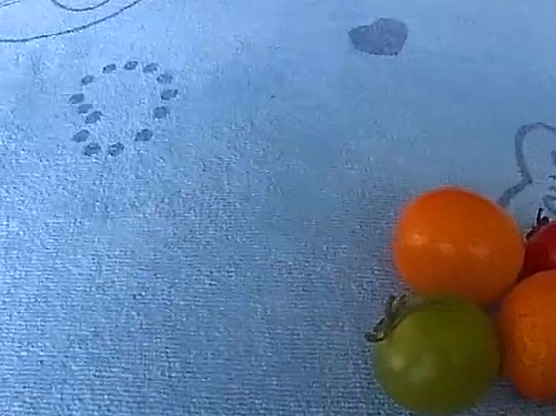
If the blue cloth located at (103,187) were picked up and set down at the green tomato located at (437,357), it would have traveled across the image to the right.
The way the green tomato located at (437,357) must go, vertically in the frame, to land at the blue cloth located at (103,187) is up.
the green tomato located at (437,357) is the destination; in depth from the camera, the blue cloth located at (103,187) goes closer
